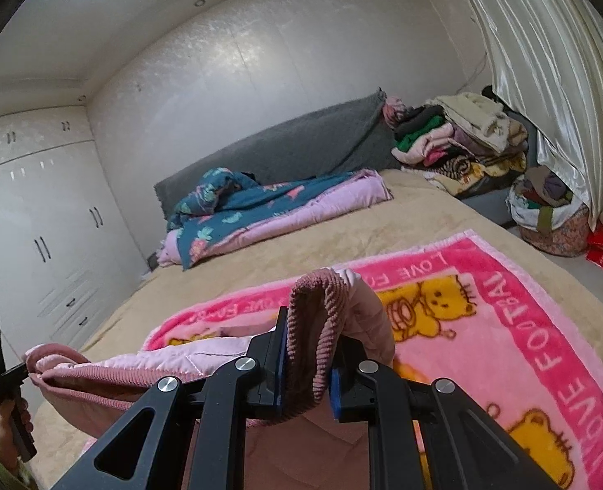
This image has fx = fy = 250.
Compute the depth difference, the spot at pixel (186,170) minus the spot at pixel (433,371). Give it in metres. Just the number.
1.75

Roughly how much farther back than the spot at pixel (356,175) is the spot at pixel (226,94) in metres? Just the number.
0.63

The spot at pixel (186,170) to the spot at pixel (217,179), how far in metres? Just the number.
0.86

What depth would a depth sensor at the camera report for the spot at pixel (221,47) in metres? Just the number.
1.71

